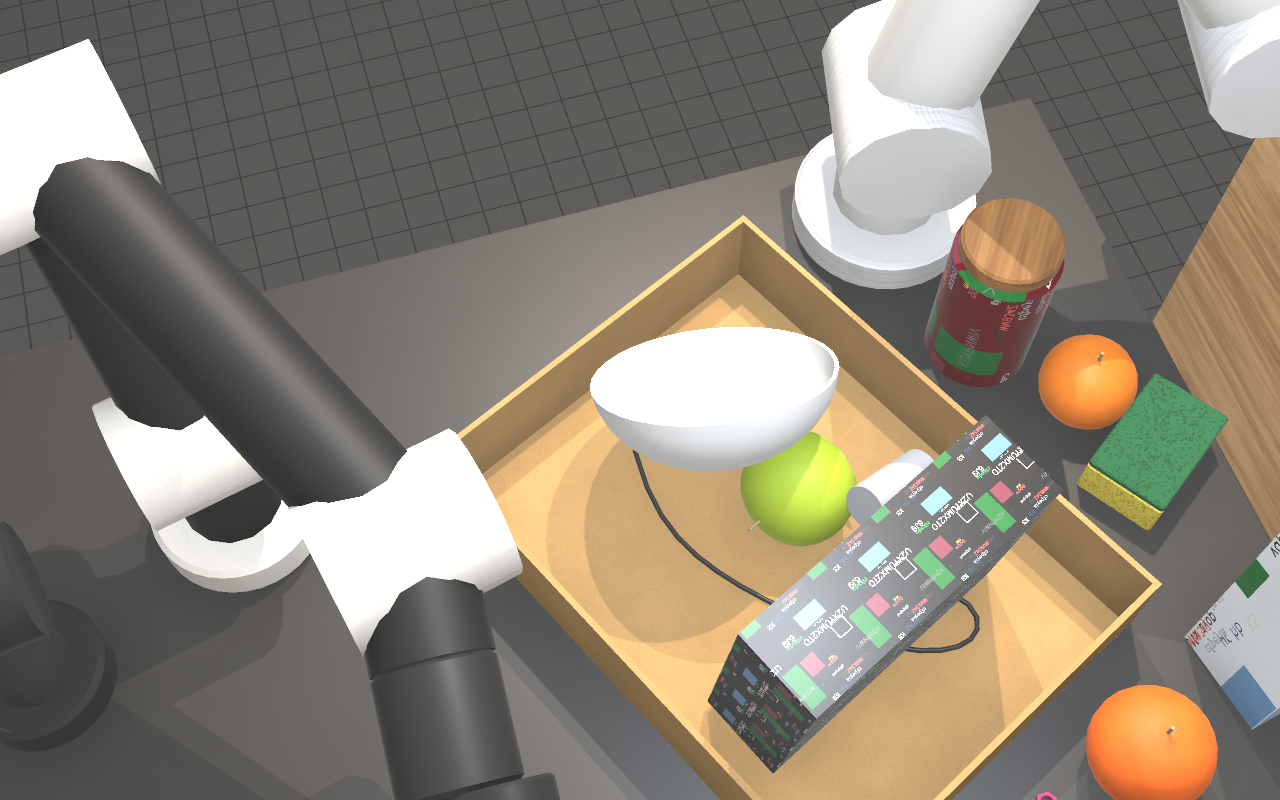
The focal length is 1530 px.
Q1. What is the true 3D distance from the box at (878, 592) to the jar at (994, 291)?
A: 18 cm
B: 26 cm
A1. B

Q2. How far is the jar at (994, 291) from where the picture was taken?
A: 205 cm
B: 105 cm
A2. B

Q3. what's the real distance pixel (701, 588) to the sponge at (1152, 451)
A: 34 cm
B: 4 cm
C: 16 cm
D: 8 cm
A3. A

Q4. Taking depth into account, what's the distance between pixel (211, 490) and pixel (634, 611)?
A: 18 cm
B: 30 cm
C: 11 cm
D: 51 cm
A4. B

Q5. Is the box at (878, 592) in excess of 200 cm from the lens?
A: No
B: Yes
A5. A

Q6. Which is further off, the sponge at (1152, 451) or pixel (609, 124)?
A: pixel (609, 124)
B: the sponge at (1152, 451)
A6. A

